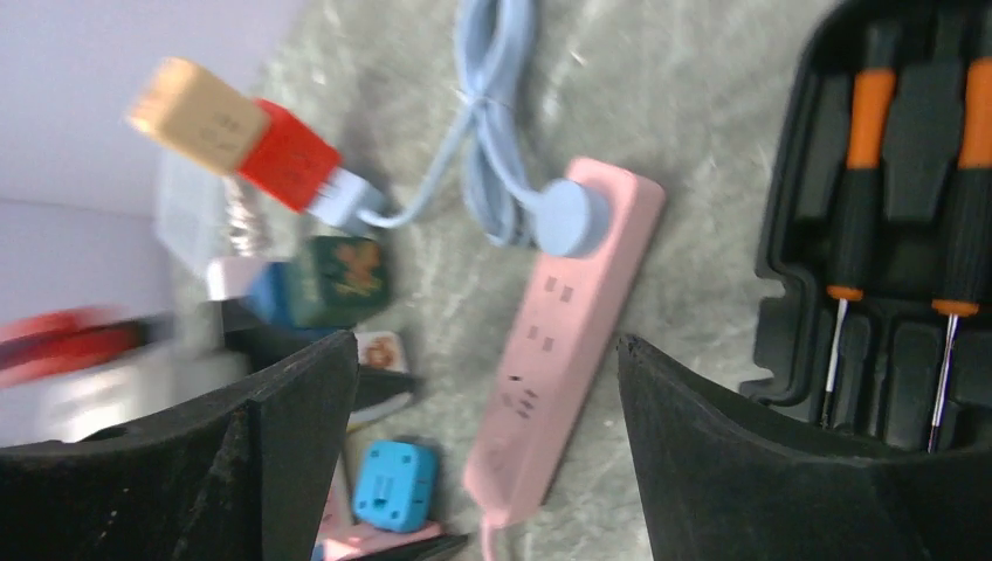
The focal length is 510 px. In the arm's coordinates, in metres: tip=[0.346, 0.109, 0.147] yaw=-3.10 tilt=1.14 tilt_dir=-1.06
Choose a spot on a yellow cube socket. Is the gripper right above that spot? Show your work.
Yellow cube socket: at (194, 113)
Going straight down, the gripper lands at: (684, 333)
Offset right in the picture ≈ -0.258 m
Offset up in the picture ≈ 0.139 m
Picture right, in the arm's axes = (cos(yaw), sin(yaw)) = (cos(-3.10), sin(-3.10)) = (-0.999, -0.042)
Picture up, in the arm's axes = (-sin(yaw), cos(yaw)) = (0.042, -0.999)
Move = offset right × picture right + offset up × picture up = -0.258 × (-0.999, -0.042) + 0.139 × (0.042, -0.999) = (0.264, -0.128) m
New position = tip + move = (0.346, 0.109) + (0.264, -0.128) = (0.610, -0.019) m
Length of the move = √(0.264² + (-0.128)²) = 0.293 m
Lined up (within 0.02 m)? 0.293 ≥ 0.02, so no
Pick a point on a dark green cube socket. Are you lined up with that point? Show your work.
Dark green cube socket: at (336, 271)
Going straight down, the gripper lands at: (684, 333)
Offset right in the picture ≈ -0.237 m
Offset up in the picture ≈ 0.040 m
Picture right, in the arm's axes = (cos(yaw), sin(yaw)) = (cos(-3.10), sin(-3.10)) = (-0.999, -0.042)
Picture up, in the arm's axes = (-sin(yaw), cos(yaw)) = (0.042, -0.999)
Move = offset right × picture right + offset up × picture up = -0.237 × (-0.999, -0.042) + 0.040 × (0.042, -0.999) = (0.238, -0.030) m
New position = tip + move = (0.346, 0.109) + (0.238, -0.030) = (0.584, 0.079) m
Length of the move = √(0.238² + (-0.030)²) = 0.240 m
Lined up (within 0.02 m)? 0.240 ≥ 0.02, so no
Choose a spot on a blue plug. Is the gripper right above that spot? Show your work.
Blue plug: at (391, 503)
Going straight down, the gripper lands at: (684, 333)
Offset right in the picture ≈ -0.195 m
Offset up in the picture ≈ -0.119 m
Picture right, in the arm's axes = (cos(yaw), sin(yaw)) = (cos(-3.10), sin(-3.10)) = (-0.999, -0.042)
Picture up, in the arm's axes = (-sin(yaw), cos(yaw)) = (0.042, -0.999)
Move = offset right × picture right + offset up × picture up = -0.195 × (-0.999, -0.042) + (-0.119) × (0.042, -0.999) = (0.190, 0.127) m
New position = tip + move = (0.346, 0.109) + (0.190, 0.127) = (0.536, 0.236) m
Length of the move = √(0.190² + 0.127²) = 0.229 m
Lined up (within 0.02 m)? 0.229 ≥ 0.02, so no
